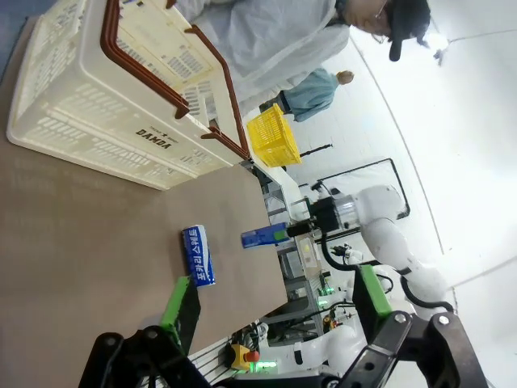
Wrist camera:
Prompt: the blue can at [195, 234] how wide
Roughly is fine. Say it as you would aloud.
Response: two inches

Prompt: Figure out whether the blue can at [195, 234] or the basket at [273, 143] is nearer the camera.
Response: the blue can

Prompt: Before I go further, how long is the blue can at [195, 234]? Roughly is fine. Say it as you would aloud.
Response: five inches

